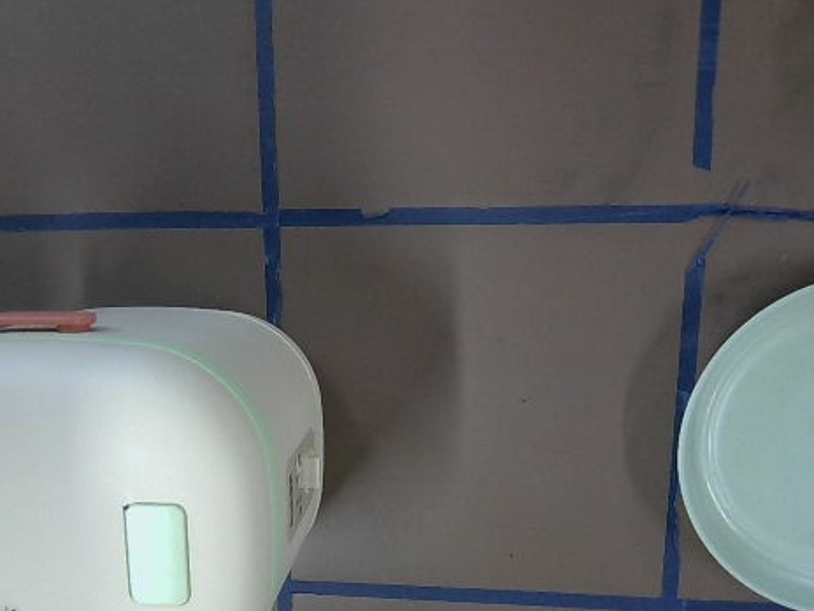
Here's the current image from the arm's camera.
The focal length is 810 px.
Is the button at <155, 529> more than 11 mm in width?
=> Yep
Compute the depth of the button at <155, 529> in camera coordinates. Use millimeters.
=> Approx. 333 mm
